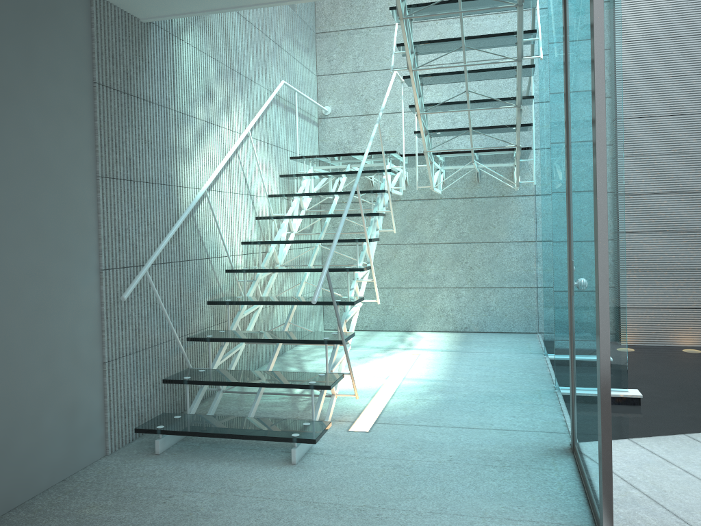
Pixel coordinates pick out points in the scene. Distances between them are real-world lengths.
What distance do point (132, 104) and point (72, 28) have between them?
0.45m

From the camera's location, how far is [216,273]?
367 cm

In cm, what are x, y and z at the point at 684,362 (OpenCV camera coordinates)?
(239, 86, 434)

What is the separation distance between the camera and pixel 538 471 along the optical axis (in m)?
2.35

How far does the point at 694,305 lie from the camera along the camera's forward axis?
4863mm

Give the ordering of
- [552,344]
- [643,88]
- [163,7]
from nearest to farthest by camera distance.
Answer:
[163,7] → [552,344] → [643,88]

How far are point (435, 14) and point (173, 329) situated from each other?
214 centimetres

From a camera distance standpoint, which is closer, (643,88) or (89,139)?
(89,139)

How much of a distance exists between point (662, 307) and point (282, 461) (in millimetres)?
3721

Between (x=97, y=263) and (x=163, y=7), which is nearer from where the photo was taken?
(x=97, y=263)

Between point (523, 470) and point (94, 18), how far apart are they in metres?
2.57

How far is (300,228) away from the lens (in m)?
5.20

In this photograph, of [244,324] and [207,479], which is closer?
[207,479]

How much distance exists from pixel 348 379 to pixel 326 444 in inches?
46.0

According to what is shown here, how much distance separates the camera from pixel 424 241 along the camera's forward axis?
5553 millimetres

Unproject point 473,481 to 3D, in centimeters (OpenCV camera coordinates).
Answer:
(46, 90, 227)

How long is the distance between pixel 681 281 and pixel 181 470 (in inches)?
165

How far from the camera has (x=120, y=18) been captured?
2.79 m

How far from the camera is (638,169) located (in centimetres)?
494

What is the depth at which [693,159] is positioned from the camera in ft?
15.9

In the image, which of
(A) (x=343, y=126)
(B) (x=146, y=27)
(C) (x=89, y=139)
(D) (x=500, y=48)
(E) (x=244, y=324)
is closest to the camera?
(C) (x=89, y=139)

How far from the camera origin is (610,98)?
11.1ft

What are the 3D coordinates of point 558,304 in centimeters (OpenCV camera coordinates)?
(108, 32, 316)
